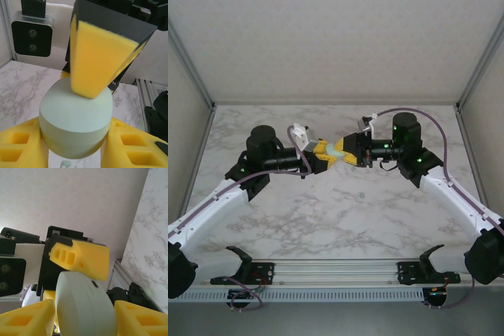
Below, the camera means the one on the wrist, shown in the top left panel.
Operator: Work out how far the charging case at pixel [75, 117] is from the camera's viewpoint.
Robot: roughly 63 mm
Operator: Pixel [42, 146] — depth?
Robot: roughly 68 mm
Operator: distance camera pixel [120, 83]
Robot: roughly 708 mm
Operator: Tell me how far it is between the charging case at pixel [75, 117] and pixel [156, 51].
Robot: roughly 701 mm
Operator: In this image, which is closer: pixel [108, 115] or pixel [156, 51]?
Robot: pixel [108, 115]
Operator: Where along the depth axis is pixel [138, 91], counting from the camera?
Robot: roughly 669 mm
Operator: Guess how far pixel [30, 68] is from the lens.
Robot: roughly 721 mm
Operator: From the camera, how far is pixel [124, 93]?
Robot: roughly 643 mm
